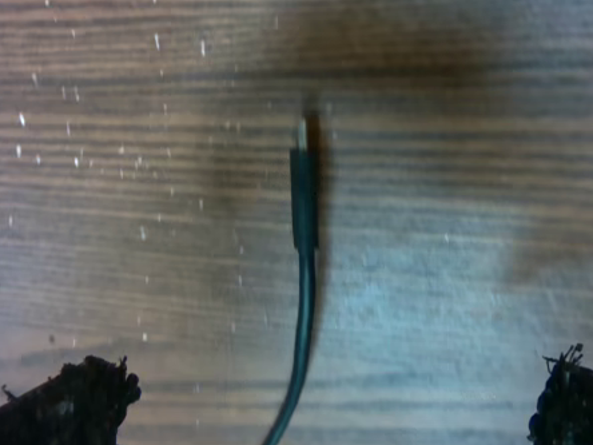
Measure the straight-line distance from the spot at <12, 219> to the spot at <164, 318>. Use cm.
6.1 centimeters
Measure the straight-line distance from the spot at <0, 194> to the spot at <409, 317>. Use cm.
13.8 centimeters
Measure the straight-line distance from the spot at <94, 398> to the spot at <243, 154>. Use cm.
6.7 centimeters
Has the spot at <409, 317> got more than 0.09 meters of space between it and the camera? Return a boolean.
true
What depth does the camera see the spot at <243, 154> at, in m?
0.120 meters
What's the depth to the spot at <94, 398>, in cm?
8.6 centimeters
